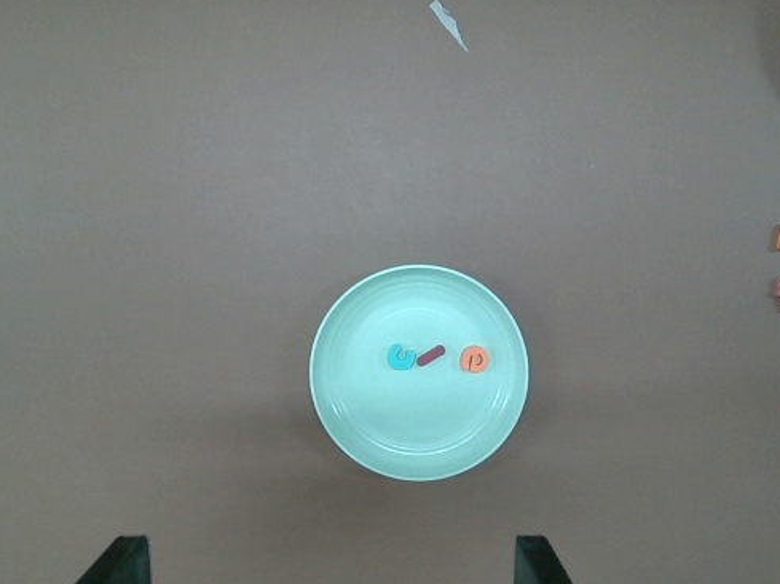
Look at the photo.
How far is the plate at (426, 420) laterally from where the fingertips are? Roughly is fine. Don't use digits.
Answer: Right six centimetres
Looking at this photo, what's the depth of the plate at (426, 420)? Roughly is fine. Don't use digits.
Answer: Fifty-eight centimetres
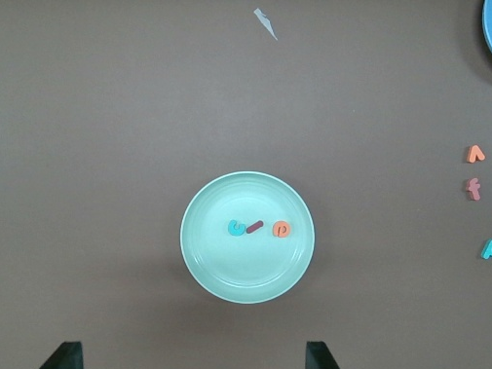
How far is the plate at (243, 265) laterally from where the fingertips are? Roughly is fine. Don't use digits.
Answer: Right five centimetres
Looking at this photo, what's the depth of the plate at (243, 265)? Roughly is fine. Don't use digits.
Answer: Fifty-eight centimetres
